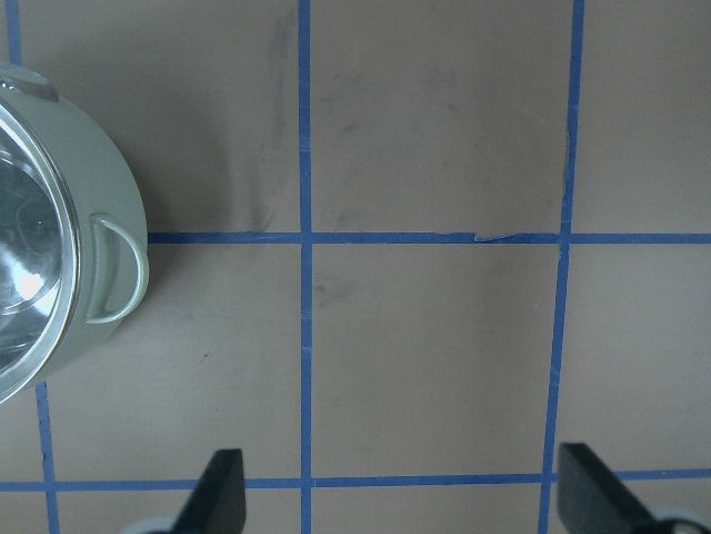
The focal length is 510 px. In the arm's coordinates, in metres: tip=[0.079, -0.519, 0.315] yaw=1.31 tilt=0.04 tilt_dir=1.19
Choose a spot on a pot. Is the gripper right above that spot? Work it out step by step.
Pot: pixel (72, 216)
Spot straight below the gripper: (359, 297)
Gap right in the picture ≈ -0.185 m
Gap up in the picture ≈ 0.078 m
Picture right, in the arm's axes = (cos(yaw), sin(yaw)) = (cos(1.31), sin(1.31)) = (0.258, 0.966)
Picture up, in the arm's axes = (-sin(yaw), cos(yaw)) = (-0.966, 0.258)
Move = gap right * picture right + gap up * picture up = -0.185 * (0.258, 0.966) + 0.078 * (-0.966, 0.258) = (-0.123, -0.159) m
New position = tip + move = (0.079, -0.519) + (-0.123, -0.159) = (-0.044, -0.678) m
Length of the move = sqrt((-0.123)^2 + (-0.159)^2) = 0.201 m
Lined up (within 0.02 m)? 0.201 >= 0.02, so no
